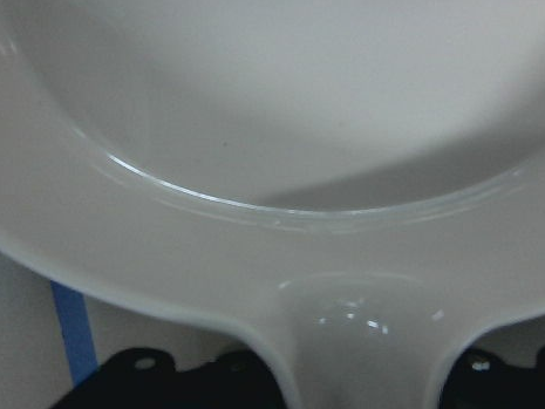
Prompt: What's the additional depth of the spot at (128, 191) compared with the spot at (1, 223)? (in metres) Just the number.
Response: 0.026

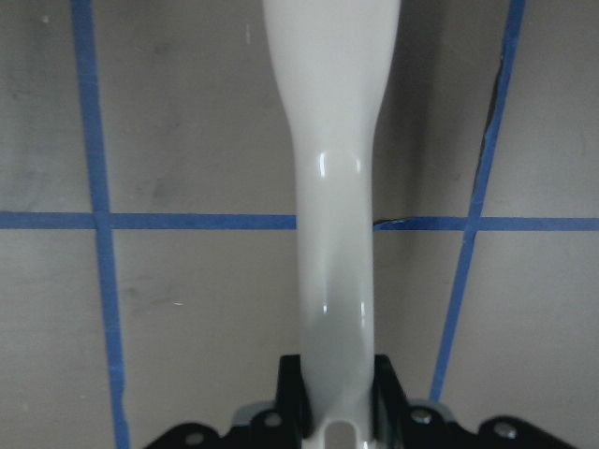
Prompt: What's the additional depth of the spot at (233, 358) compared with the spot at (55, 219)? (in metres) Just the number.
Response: 0.055

